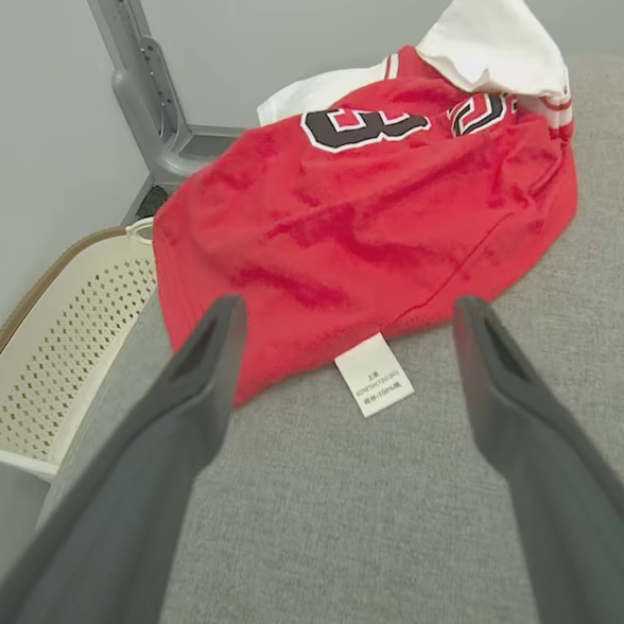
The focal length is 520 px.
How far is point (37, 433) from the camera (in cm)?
55.9
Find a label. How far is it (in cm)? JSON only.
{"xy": [376, 374], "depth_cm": 24.0}
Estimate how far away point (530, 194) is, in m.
0.286
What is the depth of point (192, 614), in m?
0.201
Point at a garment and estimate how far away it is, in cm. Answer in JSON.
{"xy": [363, 215], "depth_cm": 26.5}
